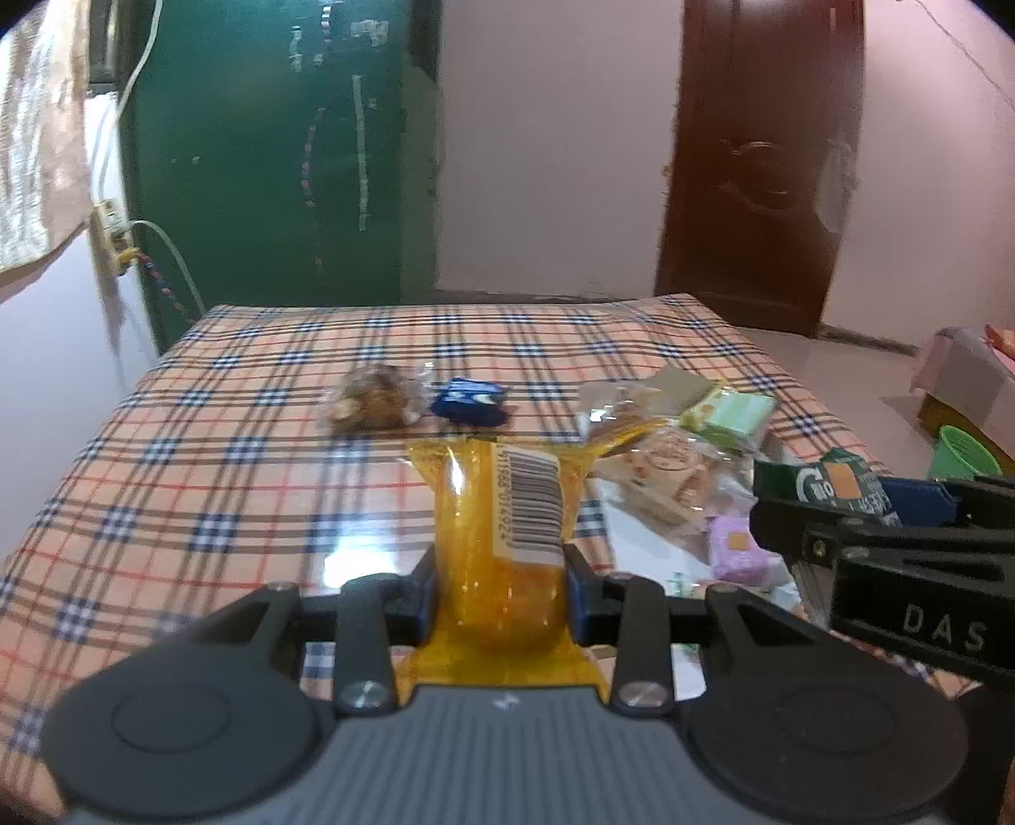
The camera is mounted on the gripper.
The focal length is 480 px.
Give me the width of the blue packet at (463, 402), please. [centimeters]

Approx. 4.3 centimeters.

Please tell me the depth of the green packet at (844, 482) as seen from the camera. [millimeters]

Approx. 139 millimeters.

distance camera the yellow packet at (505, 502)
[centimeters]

Approx. 13.4 centimeters.

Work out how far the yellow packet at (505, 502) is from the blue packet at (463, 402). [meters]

Approx. 0.298 meters.

